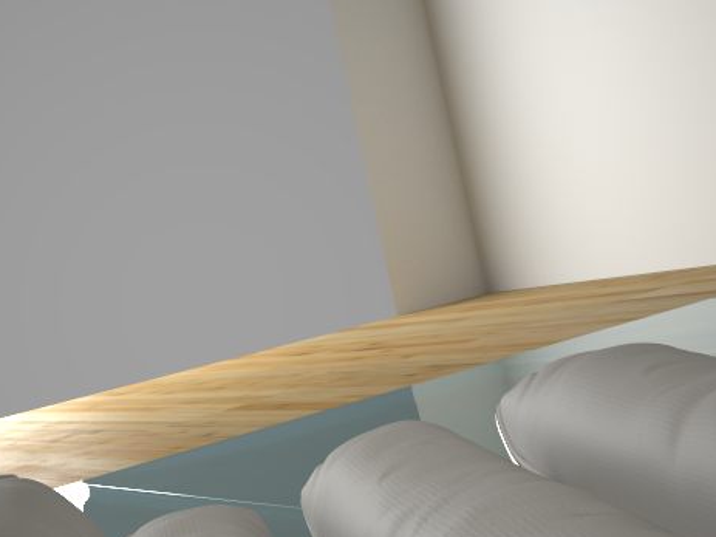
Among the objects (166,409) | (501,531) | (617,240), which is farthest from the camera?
(617,240)

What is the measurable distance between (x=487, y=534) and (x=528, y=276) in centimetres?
707

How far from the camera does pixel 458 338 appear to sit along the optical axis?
18.3 ft

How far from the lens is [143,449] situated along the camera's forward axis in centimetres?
408

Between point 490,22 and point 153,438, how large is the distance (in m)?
3.94

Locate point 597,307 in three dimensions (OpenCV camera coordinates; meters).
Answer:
(0.96, 0.15, 5.69)

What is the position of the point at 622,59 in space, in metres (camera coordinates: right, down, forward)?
(1.27, -1.01, 6.81)

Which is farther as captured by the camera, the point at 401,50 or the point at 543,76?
the point at 401,50

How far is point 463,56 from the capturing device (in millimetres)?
7725

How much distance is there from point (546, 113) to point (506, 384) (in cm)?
361

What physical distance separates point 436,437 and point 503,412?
194 millimetres

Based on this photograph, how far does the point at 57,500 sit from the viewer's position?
0.89m

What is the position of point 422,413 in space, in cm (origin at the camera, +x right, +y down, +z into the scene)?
(17, 38, 366)

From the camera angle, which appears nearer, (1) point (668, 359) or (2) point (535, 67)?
(1) point (668, 359)

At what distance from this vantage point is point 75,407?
19.6ft

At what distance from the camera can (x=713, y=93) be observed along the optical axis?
21.1ft

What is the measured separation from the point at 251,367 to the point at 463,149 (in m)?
2.29

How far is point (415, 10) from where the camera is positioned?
785cm

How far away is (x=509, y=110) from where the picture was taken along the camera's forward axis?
24.7 ft

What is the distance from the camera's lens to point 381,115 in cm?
764

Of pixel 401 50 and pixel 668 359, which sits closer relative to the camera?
pixel 668 359

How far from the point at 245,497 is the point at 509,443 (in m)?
1.95

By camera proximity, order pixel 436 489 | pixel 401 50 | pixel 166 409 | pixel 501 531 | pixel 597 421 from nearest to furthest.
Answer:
pixel 501 531 < pixel 436 489 < pixel 597 421 < pixel 166 409 < pixel 401 50
